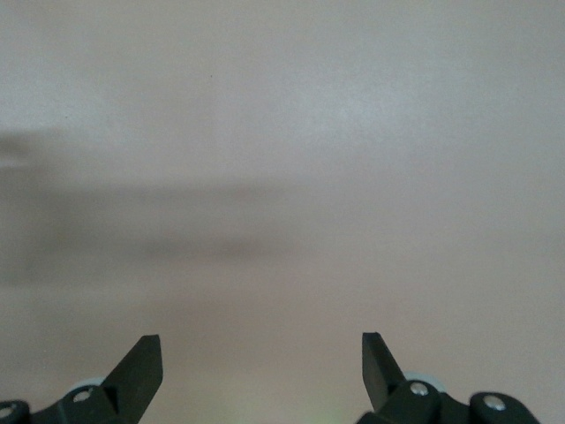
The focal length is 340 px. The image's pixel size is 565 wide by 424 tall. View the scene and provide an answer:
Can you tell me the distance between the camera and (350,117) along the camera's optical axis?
53.7 centimetres

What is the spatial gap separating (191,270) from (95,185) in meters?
0.215

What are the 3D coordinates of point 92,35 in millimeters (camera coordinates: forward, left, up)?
(520, 296, 273)

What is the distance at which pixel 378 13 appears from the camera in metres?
0.506

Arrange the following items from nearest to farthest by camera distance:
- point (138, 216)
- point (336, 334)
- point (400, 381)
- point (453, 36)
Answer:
point (400, 381) < point (453, 36) < point (138, 216) < point (336, 334)

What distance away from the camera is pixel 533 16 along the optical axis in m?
0.502

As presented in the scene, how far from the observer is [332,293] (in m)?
0.600

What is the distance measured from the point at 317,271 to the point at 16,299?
0.549m

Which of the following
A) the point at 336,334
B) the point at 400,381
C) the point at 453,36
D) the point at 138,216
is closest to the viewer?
the point at 400,381

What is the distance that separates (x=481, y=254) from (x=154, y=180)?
566 millimetres

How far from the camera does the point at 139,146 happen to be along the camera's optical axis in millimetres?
554

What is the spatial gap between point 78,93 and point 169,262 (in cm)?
31.1

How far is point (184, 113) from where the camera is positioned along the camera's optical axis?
0.542 meters

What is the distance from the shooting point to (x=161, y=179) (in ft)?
1.853

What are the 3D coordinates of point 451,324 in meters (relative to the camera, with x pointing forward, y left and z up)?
(0.607, -0.299, -0.199)

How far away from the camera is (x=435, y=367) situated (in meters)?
0.625

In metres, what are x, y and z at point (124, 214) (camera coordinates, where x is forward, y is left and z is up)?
(0.578, 0.273, -0.001)

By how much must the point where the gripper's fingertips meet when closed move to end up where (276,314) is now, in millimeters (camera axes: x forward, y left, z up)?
(447, 3, -120)

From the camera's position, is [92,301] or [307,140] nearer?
[307,140]

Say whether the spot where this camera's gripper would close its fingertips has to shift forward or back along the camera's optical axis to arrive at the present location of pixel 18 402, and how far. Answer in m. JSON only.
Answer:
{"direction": "back", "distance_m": 0.064}

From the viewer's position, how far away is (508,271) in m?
0.584

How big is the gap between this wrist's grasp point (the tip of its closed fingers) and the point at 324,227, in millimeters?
420

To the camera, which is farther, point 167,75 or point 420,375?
point 420,375

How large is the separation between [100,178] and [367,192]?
0.445 m

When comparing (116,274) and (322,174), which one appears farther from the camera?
(116,274)

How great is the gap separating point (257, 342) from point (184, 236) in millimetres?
234

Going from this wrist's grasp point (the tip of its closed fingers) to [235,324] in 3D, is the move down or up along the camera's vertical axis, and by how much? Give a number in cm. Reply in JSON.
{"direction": "down", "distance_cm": 14.1}
